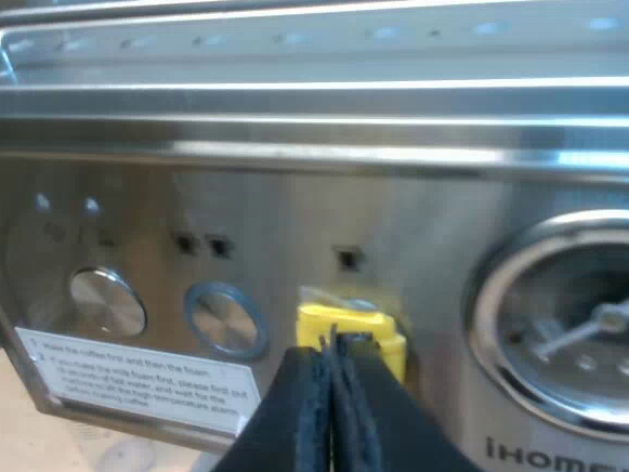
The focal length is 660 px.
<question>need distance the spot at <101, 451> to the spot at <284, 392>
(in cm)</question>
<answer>37.3</answer>
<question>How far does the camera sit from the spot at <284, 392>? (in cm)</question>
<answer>9.9</answer>
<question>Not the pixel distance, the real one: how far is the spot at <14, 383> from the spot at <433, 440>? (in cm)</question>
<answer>55.9</answer>
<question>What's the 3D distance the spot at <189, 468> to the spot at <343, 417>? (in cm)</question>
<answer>39.9</answer>
